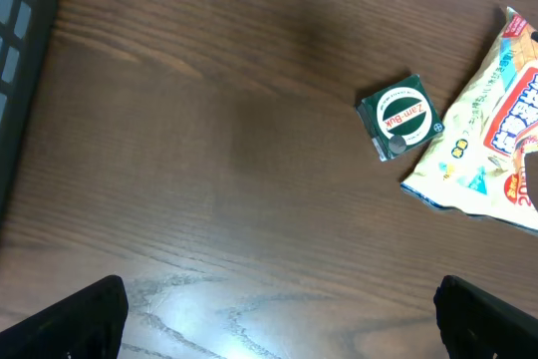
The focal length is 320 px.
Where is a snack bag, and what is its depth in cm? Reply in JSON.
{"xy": [525, 103], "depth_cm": 28.3}
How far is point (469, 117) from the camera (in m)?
0.307
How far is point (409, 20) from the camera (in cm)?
34.0
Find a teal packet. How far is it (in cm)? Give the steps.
Pixel: (397, 111)
Opposite edges: (369, 133), (430, 103)
Apparent size = sqrt((430 - 369)^2 + (133 - 103)^2) = 68 px
True size ≈ 6.7 cm
Distance from the camera = focal length * true size / apparent size = 320 * 6.7 / 68 = 31.5 cm
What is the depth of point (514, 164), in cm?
28.6
